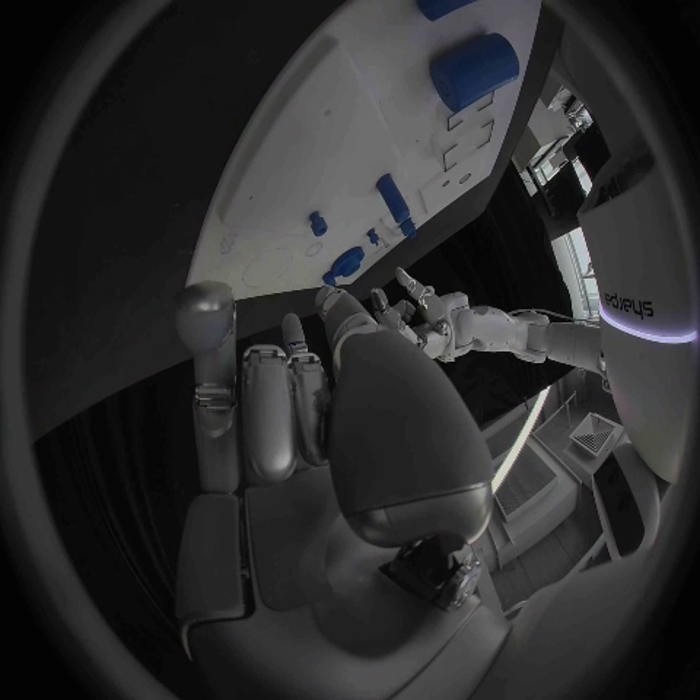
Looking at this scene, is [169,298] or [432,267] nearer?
[169,298]

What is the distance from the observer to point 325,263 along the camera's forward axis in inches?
11.57

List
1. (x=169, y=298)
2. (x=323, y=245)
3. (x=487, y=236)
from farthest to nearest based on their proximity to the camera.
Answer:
(x=487, y=236) → (x=323, y=245) → (x=169, y=298)

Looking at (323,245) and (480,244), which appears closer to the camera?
(323,245)

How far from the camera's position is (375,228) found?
0.279 m

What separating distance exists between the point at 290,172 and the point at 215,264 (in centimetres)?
9.7

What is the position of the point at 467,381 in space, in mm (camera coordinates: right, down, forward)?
(845, 181, 1190)

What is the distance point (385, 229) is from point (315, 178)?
0.705ft

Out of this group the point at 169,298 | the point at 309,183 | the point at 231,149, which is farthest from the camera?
the point at 169,298

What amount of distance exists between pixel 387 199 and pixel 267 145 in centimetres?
11.5

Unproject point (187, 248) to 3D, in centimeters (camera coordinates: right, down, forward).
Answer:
(-12.5, -6.4, 11.8)

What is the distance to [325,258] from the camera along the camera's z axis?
27.9 cm

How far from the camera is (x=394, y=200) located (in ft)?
0.502

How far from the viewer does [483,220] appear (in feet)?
3.565

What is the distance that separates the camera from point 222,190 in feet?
0.311

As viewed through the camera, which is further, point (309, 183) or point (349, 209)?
point (349, 209)

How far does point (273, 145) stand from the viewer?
0.078 metres

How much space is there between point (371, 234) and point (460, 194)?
213 millimetres

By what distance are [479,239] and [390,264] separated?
3.546 ft

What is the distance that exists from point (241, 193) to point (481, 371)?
4.883 ft

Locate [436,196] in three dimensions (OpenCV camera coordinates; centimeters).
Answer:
(14.8, -19.7, 25.9)

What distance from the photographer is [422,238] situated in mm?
484

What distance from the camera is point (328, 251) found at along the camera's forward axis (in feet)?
0.863
